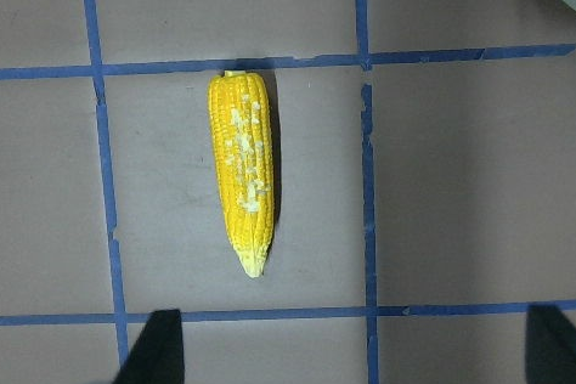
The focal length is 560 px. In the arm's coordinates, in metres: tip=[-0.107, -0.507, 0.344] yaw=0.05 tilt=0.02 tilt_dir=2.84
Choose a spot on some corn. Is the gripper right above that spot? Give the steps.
Corn: at (238, 111)
Spot straight below the gripper: (329, 141)
Offset right in the picture ≈ -0.073 m
Offset up in the picture ≈ 0.034 m
Picture right, in the arm's axes = (cos(yaw), sin(yaw)) = (cos(0.05), sin(0.05)) = (0.999, 0.050)
Picture up, in the arm's axes = (-sin(yaw), cos(yaw)) = (-0.050, 0.999)
Move = offset right × picture right + offset up × picture up = -0.073 × (0.999, 0.050) + 0.034 × (-0.050, 0.999) = (-0.075, 0.030) m
New position = tip + move = (-0.107, -0.507) + (-0.075, 0.030) = (-0.182, -0.477) m
Distance to move = √((-0.075)² + 0.030²) = 0.081 m
Lined up (within 0.02 m)? 0.081 ≥ 0.02, so no
